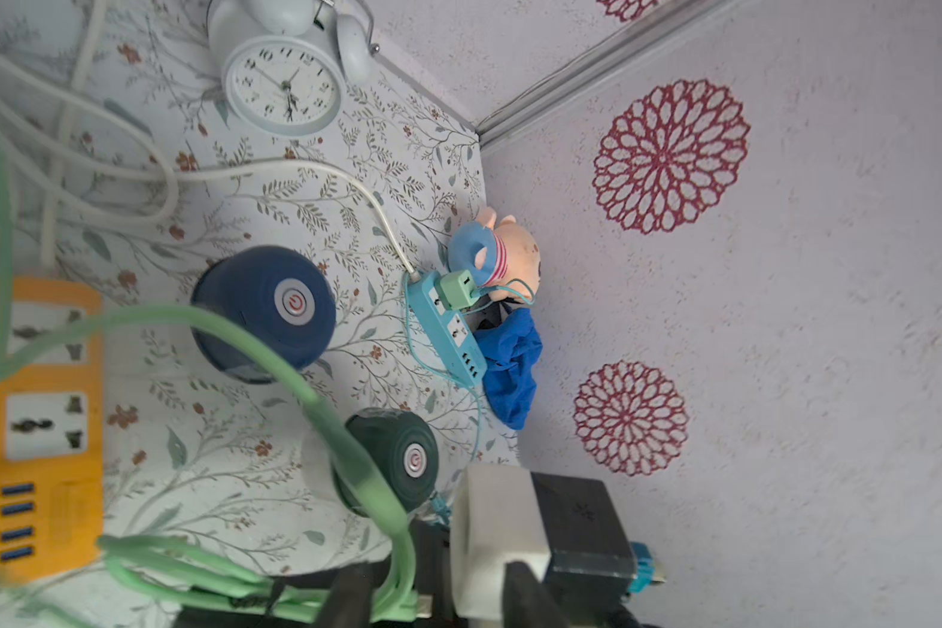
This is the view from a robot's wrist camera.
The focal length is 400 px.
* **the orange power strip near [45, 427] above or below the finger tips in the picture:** above
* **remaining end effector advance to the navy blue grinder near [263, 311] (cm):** 17.1
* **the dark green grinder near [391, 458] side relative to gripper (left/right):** left
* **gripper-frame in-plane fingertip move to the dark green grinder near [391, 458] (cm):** left 4.3, down 12.2
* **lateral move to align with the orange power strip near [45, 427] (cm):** left 22.6
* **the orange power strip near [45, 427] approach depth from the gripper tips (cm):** 12.3
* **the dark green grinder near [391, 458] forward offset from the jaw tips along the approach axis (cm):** 18.4
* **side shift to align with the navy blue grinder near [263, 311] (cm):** left 11.2
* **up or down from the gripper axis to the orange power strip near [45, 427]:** down
